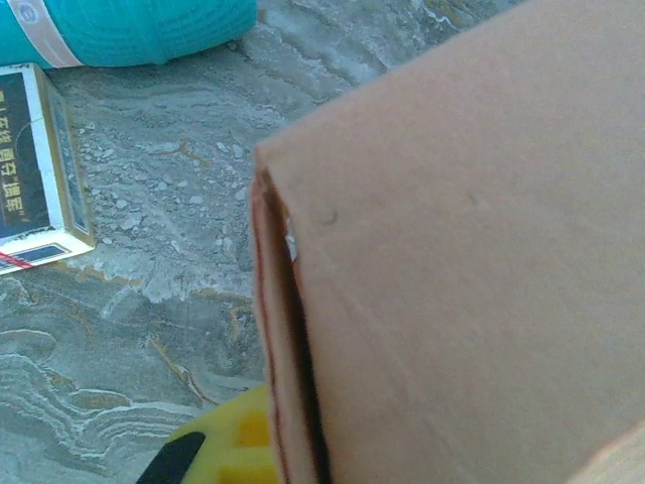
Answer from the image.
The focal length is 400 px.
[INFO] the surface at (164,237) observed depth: 13.3 centimeters
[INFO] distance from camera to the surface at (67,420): 11.4 centimeters
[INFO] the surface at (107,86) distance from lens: 14.4 centimeters
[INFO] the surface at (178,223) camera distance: 13.5 centimeters
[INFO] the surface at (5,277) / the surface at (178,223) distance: 5.4 centimeters
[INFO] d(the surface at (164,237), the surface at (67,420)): 6.1 centimeters
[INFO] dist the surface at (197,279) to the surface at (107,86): 8.1 centimeters
